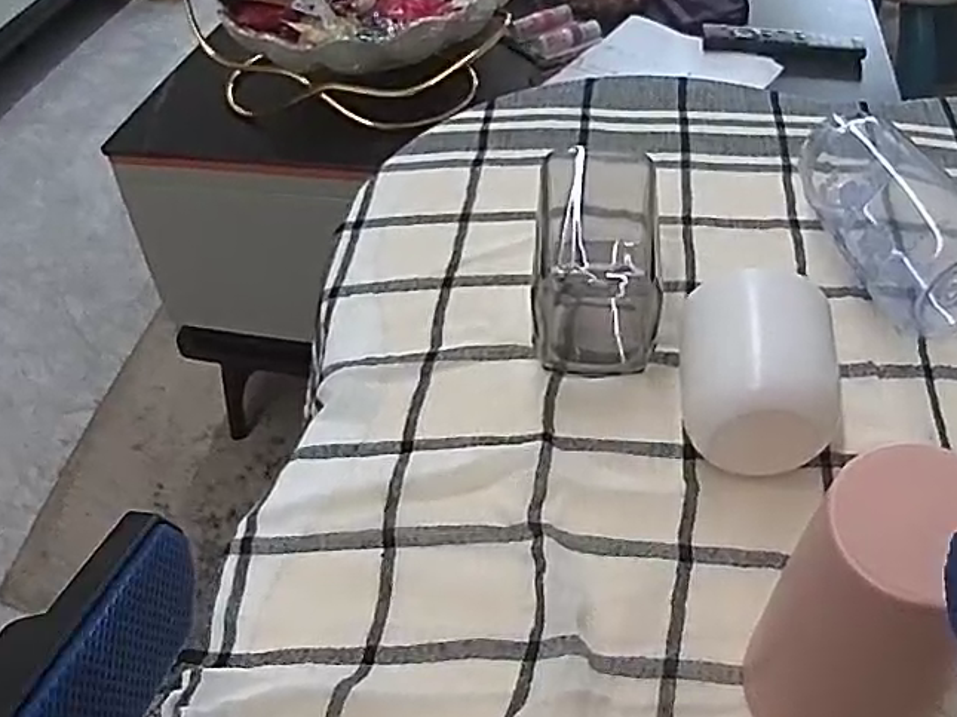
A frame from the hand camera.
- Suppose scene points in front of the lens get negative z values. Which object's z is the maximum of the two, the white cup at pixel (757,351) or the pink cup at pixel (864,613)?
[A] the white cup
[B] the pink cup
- B
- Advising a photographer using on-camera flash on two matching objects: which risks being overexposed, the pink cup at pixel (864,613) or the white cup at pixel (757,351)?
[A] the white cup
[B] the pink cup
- B
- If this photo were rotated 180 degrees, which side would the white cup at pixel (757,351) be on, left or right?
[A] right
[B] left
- B
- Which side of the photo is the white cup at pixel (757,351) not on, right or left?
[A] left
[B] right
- A
